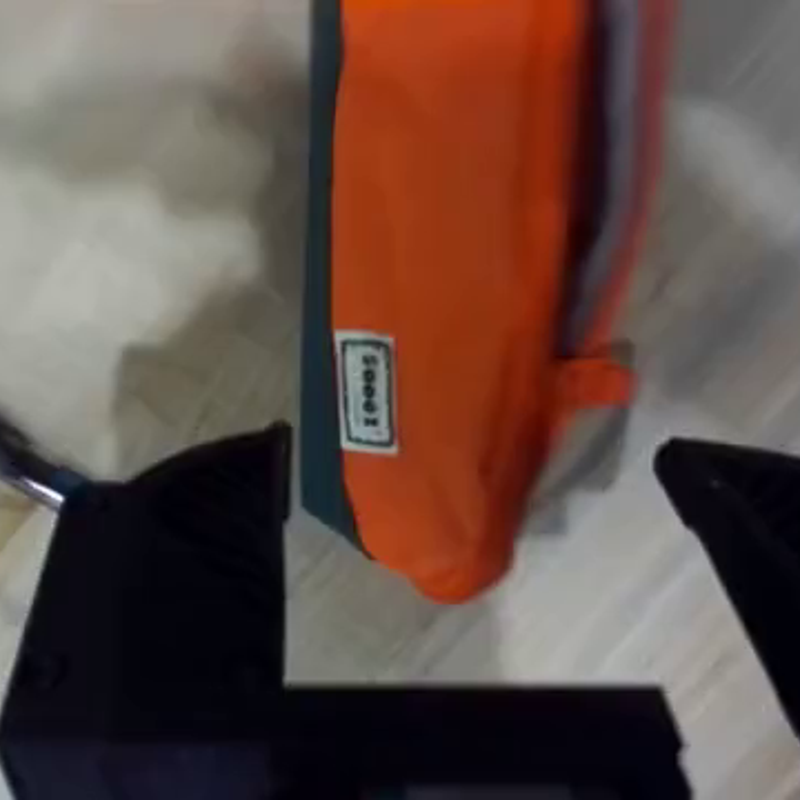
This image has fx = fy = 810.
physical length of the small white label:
37 mm.
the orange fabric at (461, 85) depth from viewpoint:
198 mm.
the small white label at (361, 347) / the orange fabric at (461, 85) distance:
78 mm.
